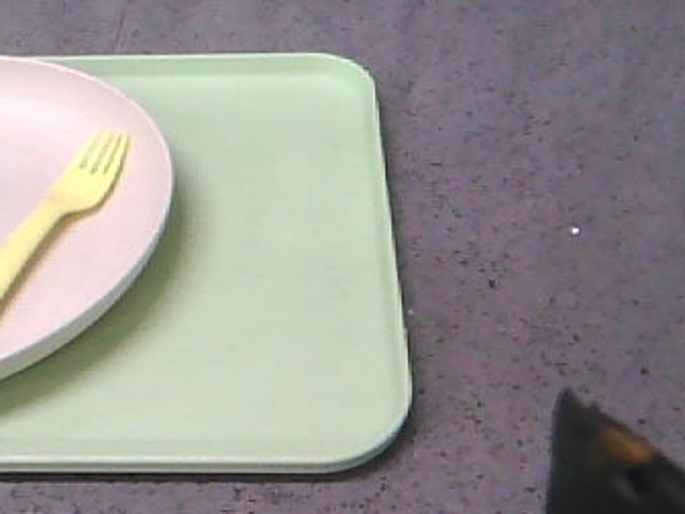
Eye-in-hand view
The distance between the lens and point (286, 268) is 42 cm.
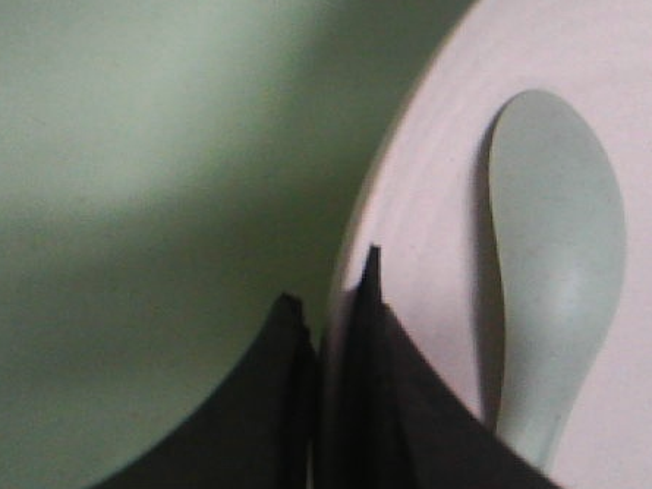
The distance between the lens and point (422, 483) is 7 cm.
